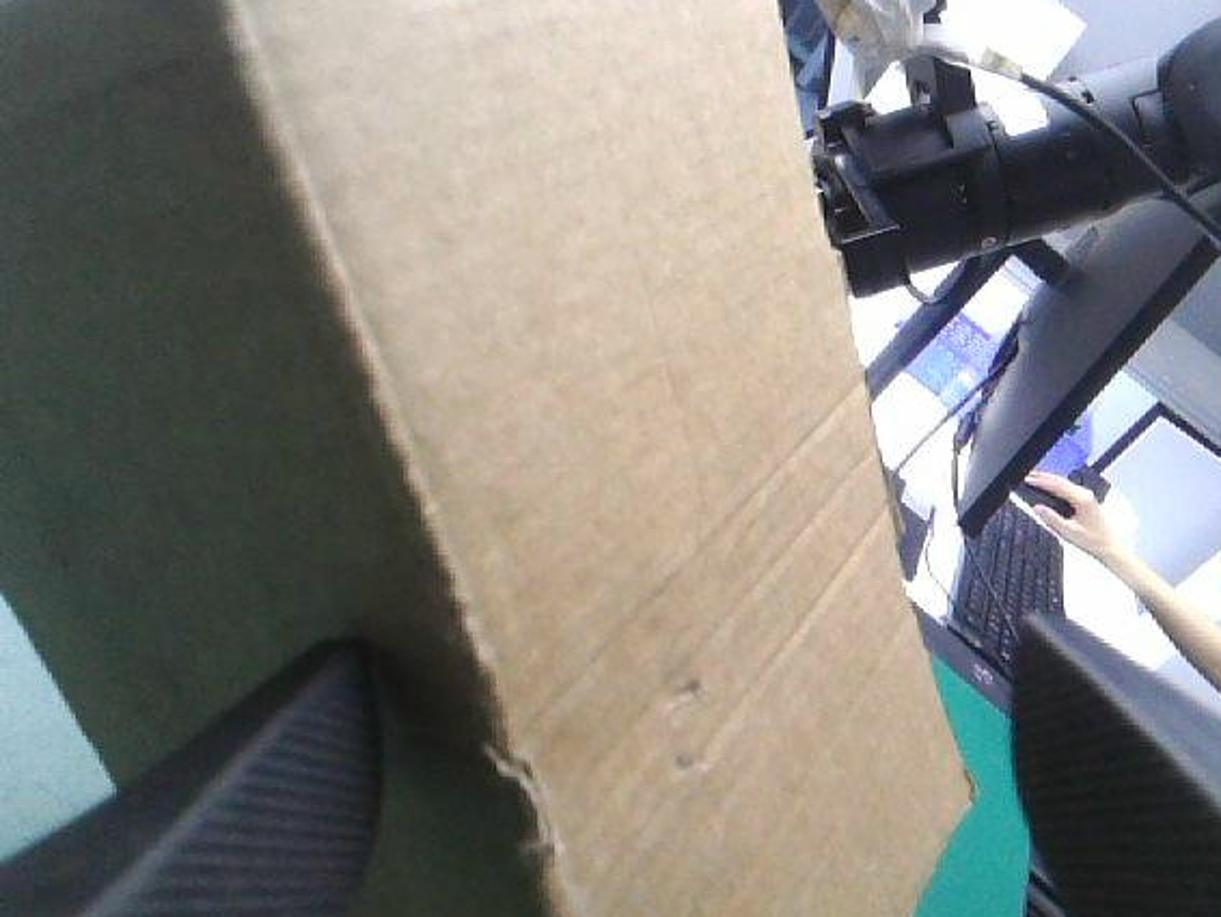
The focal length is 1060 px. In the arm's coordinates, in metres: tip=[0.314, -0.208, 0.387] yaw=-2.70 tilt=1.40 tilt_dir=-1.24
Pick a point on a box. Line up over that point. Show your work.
Box: pixel (423, 337)
Spot straight below the gripper: (624, 782)
Error right in the picture ≈ -0.045 m
Error up in the picture ≈ 0.010 m
Picture right, in the arm's axes = (cos(yaw), sin(yaw)) = (cos(-2.70), sin(-2.70)) = (-0.904, -0.427)
Picture up, in the arm's axes = (-sin(yaw), cos(yaw)) = (0.427, -0.904)
Move = error right × picture right + error up × picture up = -0.045 × (-0.904, -0.427) + 0.010 × (0.427, -0.904) = (0.045, 0.010) m
Goal = tip + move = (0.314, -0.208) + (0.045, 0.010) = (0.359, -0.198) m
Length of the move = √(0.045² + 0.010²) = 0.046 m
Lined up before the move (within 0.02 m)? 0.046 ≥ 0.02, so no
